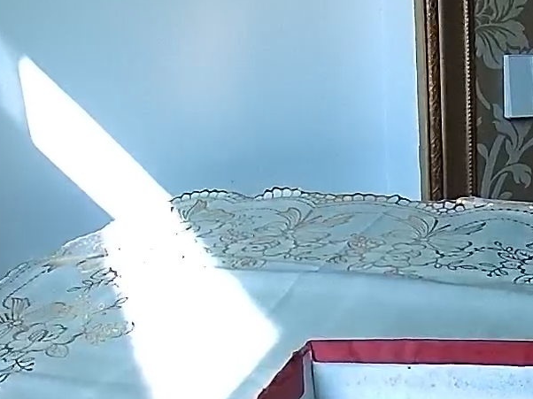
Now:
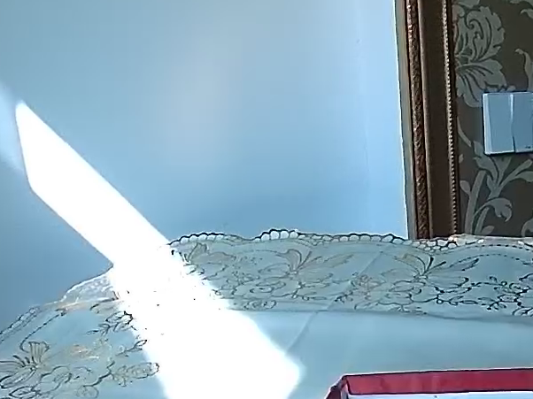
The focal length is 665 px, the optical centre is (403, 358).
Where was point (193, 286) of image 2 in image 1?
[185, 243]
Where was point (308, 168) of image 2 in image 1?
[320, 127]
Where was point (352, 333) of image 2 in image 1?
[339, 295]
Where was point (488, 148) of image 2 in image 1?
[508, 111]
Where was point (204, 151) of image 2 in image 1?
[211, 107]
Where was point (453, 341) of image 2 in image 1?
[445, 308]
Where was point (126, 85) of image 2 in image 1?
[132, 39]
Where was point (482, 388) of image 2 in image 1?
[460, 360]
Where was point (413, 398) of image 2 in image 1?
[385, 368]
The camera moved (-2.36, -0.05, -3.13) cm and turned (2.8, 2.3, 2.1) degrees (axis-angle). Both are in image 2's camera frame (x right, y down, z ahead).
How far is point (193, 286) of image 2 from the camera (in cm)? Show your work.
Match in image 1: (185, 243)
Lens distortion: too large to triangulate
Depth by eye ≈ 56.9 cm
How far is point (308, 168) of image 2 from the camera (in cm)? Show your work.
Match in image 1: (320, 127)
Lens distortion: too large to triangulate
Depth by eye ≈ 86.4 cm
